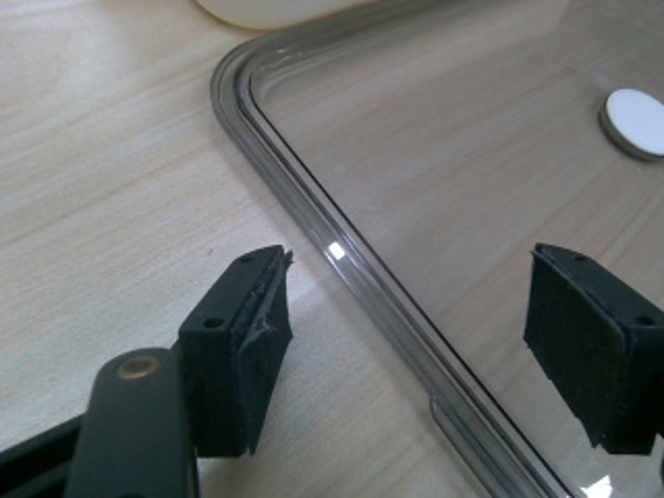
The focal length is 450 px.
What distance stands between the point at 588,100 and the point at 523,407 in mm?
141

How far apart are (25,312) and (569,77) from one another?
0.220 metres

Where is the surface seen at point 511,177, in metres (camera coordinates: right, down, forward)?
(0.067, -0.027, 0.163)

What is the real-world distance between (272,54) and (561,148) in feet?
0.388

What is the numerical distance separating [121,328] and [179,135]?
63mm

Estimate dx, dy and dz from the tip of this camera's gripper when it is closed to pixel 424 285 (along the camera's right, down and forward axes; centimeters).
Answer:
(1.1, 0.4, 2.6)

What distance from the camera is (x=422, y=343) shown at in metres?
0.130

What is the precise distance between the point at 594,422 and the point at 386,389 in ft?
0.193

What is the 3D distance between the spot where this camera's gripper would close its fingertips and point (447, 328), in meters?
0.031

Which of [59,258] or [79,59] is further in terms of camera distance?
[79,59]

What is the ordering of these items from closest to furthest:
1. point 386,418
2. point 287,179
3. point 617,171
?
1. point 386,418
2. point 287,179
3. point 617,171

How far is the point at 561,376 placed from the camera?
83 mm

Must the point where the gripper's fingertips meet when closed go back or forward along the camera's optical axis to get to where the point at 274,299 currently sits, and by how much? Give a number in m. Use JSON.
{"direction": "back", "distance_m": 0.022}

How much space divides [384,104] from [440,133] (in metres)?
0.024

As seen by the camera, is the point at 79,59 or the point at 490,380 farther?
the point at 79,59

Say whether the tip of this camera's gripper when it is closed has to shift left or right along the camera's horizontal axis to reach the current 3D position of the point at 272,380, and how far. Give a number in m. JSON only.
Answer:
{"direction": "left", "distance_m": 0.029}

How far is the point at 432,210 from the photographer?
5.93 inches

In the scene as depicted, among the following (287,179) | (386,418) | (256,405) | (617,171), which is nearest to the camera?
(256,405)

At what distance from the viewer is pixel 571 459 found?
12.2 centimetres

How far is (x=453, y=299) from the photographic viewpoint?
13.8 cm

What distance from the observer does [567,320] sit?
0.080 metres

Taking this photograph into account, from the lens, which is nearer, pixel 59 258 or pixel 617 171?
pixel 59 258

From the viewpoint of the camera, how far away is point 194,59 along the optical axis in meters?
0.160

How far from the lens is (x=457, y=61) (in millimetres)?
185

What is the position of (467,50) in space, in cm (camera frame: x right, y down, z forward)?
(5.9, -8.5, 19.0)

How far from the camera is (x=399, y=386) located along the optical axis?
12.3cm

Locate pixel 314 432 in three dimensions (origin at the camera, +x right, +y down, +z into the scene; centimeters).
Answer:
(-0.4, 4.7, 11.5)
